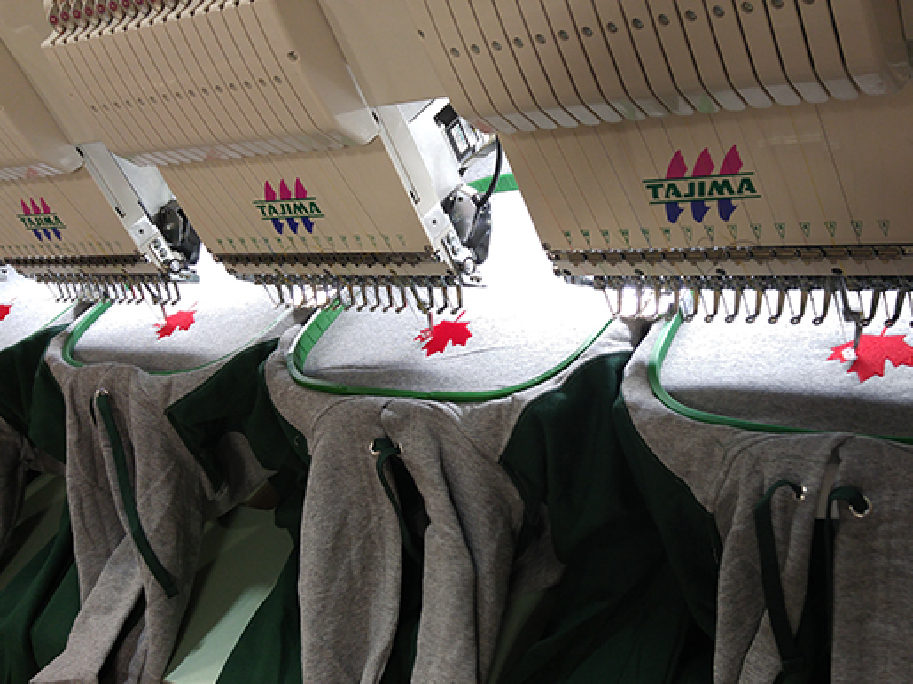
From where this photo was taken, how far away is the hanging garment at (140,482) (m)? 1.026
